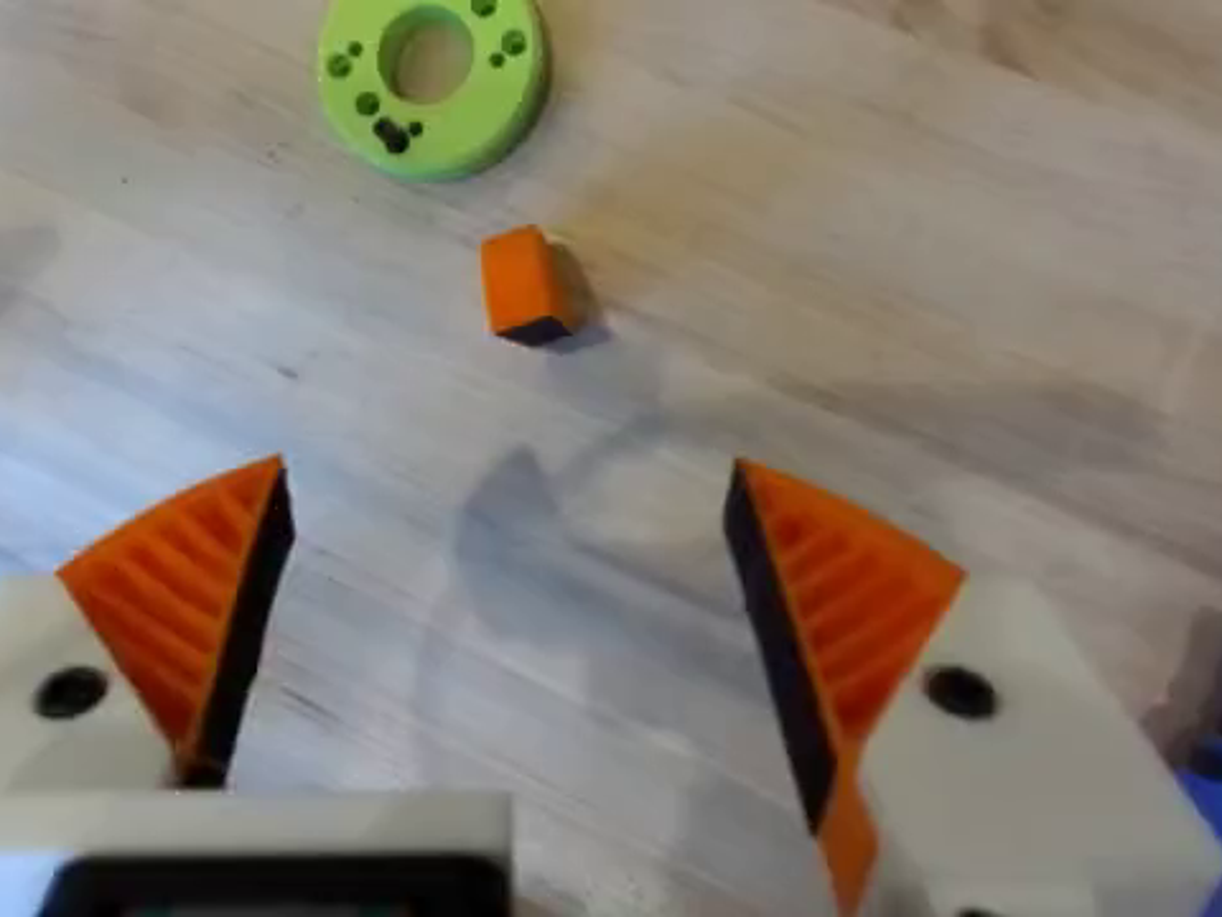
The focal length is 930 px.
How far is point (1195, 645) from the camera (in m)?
0.331
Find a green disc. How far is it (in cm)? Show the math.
Location: (434, 141)
Opposite edges: (319, 90), (543, 90)
Size in pixels = 543 - 319 = 224 px
Physical size ≈ 8.7 cm
Depth = focal length × physical size / size in pixels = 930 × 8.7 / 224 = 36.1 cm
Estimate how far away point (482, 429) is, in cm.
37.4
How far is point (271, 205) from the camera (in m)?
0.386
